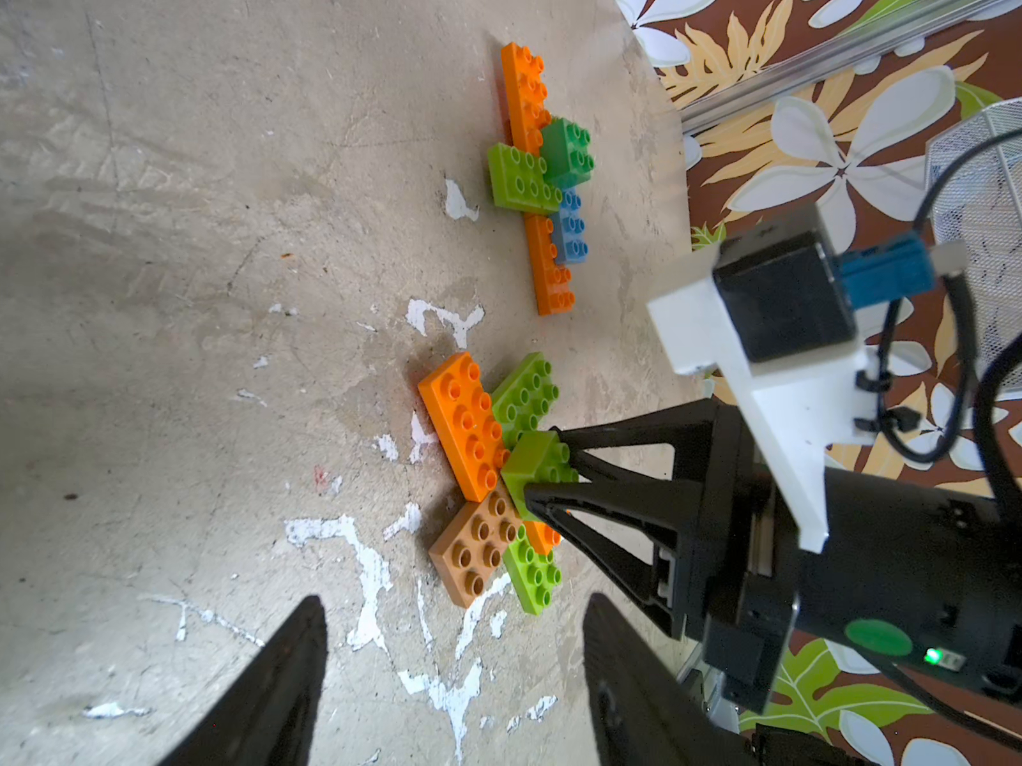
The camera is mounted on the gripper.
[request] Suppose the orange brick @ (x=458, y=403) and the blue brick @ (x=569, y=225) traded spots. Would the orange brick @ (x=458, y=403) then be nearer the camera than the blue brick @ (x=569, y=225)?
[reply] No.
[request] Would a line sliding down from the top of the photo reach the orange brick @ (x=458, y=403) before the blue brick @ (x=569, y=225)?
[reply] No.
